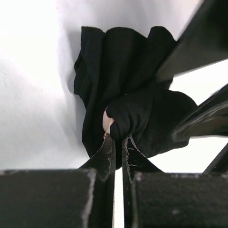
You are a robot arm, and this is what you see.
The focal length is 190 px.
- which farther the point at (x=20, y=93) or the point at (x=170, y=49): the point at (x=170, y=49)
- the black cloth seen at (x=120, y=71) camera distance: 14.5 cm
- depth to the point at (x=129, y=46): 15.0 cm
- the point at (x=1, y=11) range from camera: 12.4 cm
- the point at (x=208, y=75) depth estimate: 25.8 cm
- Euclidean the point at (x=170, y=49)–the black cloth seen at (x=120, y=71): 5.2 cm
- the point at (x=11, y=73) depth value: 12.8 cm
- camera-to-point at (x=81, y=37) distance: 14.9 cm
